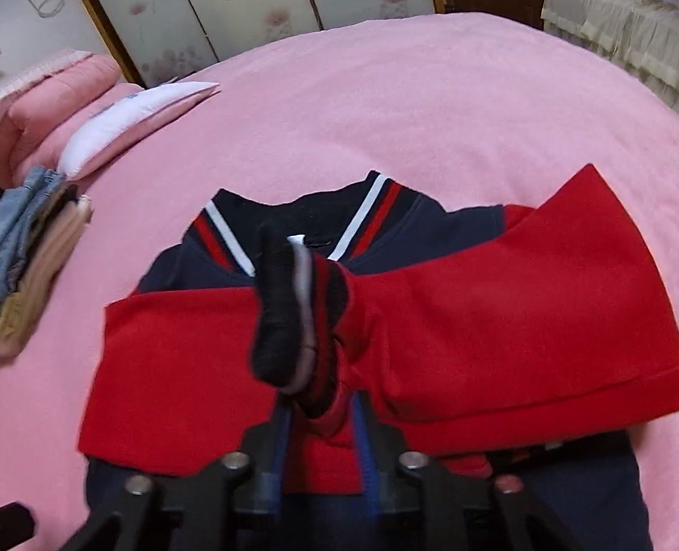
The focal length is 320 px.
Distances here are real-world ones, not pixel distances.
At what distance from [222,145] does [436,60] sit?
36.7 centimetres

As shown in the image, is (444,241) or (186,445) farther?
(444,241)

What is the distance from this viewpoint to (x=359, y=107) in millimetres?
343

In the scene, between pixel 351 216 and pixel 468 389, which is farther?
pixel 351 216

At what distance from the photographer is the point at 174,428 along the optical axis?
138mm

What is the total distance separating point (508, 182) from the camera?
0.678 ft

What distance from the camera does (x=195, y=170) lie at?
0.35 meters

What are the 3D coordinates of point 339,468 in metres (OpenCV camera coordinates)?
(0.001, 0.077, 0.112)

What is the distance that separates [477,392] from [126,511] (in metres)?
0.12

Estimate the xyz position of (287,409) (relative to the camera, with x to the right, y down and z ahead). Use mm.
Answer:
(-17, 45, 101)

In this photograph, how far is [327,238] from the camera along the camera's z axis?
0.20 m

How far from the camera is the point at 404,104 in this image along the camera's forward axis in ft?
1.06

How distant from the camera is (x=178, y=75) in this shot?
1.78 m

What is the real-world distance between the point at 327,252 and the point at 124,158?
2.065 ft

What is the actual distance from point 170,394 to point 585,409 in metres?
0.20

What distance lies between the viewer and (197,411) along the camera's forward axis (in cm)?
14.3

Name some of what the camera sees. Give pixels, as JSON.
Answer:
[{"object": "cream valance", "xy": [646, 55]}]
